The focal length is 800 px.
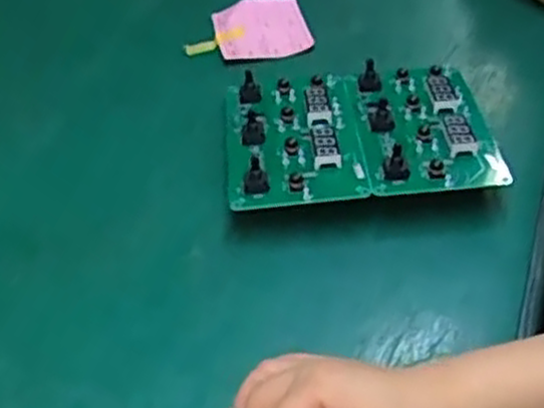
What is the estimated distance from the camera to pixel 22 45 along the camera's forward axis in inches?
29.79

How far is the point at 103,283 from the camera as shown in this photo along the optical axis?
1.853 ft

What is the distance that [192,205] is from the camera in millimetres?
597

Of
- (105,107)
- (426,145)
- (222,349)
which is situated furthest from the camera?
(105,107)

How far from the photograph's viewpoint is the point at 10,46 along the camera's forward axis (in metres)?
0.754

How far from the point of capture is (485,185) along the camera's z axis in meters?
0.565

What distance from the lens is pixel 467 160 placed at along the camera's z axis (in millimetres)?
583

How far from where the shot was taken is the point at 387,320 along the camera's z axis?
538mm

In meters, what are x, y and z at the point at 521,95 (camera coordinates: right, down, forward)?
(0.216, -0.094, 0.681)

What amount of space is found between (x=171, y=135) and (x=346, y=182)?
160 mm

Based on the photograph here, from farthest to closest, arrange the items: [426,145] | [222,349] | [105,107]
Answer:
1. [105,107]
2. [426,145]
3. [222,349]

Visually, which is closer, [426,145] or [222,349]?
[222,349]

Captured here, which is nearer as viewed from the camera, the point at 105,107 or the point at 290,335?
the point at 290,335

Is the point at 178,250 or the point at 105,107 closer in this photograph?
the point at 178,250

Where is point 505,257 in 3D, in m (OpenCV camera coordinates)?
(0.168, 0.038, 0.567)

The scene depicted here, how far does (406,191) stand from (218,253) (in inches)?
5.59

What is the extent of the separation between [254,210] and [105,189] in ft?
0.419

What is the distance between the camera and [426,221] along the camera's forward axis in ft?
1.857

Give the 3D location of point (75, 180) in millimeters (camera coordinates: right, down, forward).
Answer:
(-153, -18, 626)

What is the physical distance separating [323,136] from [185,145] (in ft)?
0.375

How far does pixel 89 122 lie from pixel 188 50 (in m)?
0.123

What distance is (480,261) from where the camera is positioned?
22.22 inches

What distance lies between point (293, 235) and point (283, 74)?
0.173m
